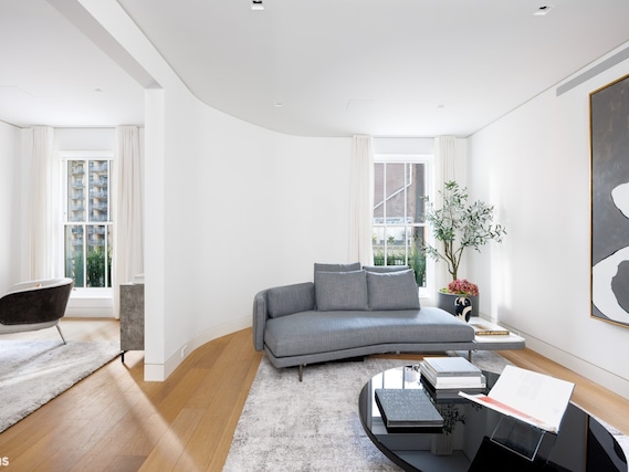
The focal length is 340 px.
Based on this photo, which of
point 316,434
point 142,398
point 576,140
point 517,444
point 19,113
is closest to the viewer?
point 517,444

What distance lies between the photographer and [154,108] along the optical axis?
3144mm

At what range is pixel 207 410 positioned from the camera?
2.58 m

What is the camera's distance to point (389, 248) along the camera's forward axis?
5803 mm

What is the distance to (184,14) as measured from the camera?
2438 millimetres

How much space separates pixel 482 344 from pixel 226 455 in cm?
259

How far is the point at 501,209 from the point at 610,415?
8.76 ft

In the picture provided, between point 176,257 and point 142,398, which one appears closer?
point 142,398

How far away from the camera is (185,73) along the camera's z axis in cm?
338

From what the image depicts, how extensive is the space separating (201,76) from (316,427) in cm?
328

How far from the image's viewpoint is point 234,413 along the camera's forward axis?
8.28 ft

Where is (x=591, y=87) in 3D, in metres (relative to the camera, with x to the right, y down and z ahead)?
(2.48, -1.33, 3.10)

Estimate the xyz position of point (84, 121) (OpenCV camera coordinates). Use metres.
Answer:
(-3.35, -1.67, 5.01)

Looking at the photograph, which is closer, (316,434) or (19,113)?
(316,434)

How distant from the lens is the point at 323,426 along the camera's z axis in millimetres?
2332

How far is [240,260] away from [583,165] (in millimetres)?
3960

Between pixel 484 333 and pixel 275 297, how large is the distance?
2215 millimetres

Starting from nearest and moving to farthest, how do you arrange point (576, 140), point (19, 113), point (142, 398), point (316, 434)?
point (316, 434), point (142, 398), point (576, 140), point (19, 113)

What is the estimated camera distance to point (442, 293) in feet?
15.0

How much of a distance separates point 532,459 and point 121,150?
5.79 metres

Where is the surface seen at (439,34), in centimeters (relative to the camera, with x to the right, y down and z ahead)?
(97, -156, 268)

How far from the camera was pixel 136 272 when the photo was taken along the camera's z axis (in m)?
5.19

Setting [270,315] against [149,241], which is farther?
[270,315]
